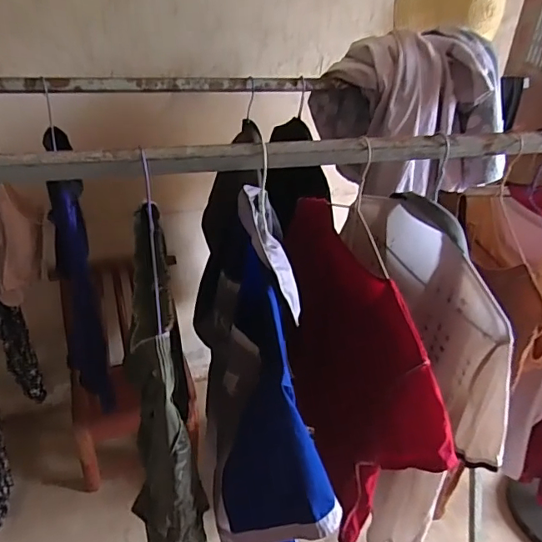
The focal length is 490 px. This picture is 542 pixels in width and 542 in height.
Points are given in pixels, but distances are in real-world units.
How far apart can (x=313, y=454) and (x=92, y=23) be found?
1263 mm

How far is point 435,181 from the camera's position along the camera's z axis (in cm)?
120.3

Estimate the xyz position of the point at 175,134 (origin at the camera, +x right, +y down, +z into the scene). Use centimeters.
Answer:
(-26.3, -37.5, 133.5)

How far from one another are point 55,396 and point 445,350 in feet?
4.915

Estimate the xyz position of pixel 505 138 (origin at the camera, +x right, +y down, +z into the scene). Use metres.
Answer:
(0.361, -0.205, 0.747)

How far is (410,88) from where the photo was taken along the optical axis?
1108mm

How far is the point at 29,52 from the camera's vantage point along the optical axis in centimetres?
124.8

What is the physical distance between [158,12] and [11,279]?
85.2 centimetres

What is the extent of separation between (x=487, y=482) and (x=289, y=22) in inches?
66.23

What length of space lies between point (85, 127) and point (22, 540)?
1230mm

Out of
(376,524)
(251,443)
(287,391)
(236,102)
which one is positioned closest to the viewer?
(287,391)

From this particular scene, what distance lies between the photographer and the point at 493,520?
1.631 metres

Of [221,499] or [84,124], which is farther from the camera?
[84,124]

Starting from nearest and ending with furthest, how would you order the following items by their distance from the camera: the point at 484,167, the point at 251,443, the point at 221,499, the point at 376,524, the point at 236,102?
the point at 251,443, the point at 221,499, the point at 376,524, the point at 484,167, the point at 236,102

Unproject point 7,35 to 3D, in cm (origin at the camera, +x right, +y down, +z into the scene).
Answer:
(-65.7, -58.6, 120.8)

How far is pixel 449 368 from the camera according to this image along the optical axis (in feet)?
2.452

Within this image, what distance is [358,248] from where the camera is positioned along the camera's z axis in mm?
949

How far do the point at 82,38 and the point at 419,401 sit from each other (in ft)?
4.152

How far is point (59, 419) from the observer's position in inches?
69.59

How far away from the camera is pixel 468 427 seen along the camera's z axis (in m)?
0.714

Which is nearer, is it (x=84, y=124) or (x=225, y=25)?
(x=84, y=124)

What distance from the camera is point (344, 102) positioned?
1.277 metres

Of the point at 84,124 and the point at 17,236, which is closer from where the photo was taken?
the point at 17,236
